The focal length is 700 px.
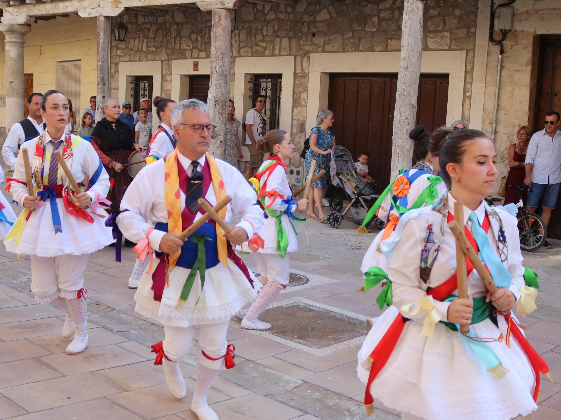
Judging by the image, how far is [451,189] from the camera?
111 inches

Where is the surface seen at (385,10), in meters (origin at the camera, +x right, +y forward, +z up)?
(1.80, 12.04, 3.40)

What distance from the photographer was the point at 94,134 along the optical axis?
8.22m

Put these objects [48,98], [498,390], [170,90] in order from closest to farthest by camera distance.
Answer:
[498,390], [48,98], [170,90]

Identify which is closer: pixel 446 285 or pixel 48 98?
pixel 446 285

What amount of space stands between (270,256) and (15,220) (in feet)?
7.34

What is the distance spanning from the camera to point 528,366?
2722mm

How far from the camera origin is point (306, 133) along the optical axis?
13.3m

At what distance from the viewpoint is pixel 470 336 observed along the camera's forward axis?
2.63 m

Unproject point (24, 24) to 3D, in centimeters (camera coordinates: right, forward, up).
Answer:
(-589, 1644, 427)

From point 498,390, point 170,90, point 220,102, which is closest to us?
point 498,390

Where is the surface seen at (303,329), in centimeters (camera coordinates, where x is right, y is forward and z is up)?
(19, 579, -100)

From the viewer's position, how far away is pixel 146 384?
14.7ft

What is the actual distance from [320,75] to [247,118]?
5.58 feet

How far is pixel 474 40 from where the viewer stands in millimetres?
10851

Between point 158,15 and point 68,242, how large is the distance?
480 inches

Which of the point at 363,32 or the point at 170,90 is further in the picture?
the point at 170,90

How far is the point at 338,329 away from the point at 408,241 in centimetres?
326

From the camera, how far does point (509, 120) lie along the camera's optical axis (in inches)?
416

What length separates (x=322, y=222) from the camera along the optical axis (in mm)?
11578

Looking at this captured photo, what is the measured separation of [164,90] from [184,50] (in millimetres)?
1115

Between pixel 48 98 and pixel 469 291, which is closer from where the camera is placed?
pixel 469 291

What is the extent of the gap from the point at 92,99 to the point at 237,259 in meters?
12.6
